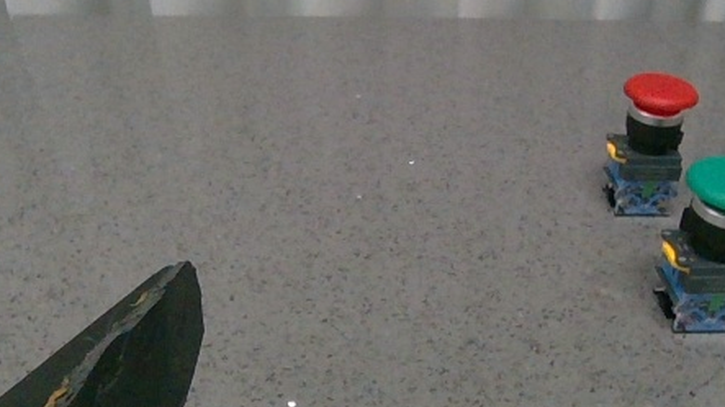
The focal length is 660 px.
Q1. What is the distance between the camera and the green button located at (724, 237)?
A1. 271 mm

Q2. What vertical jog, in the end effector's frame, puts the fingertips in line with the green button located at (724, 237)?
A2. down by 102 mm

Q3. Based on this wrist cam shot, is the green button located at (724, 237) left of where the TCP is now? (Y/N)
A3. N

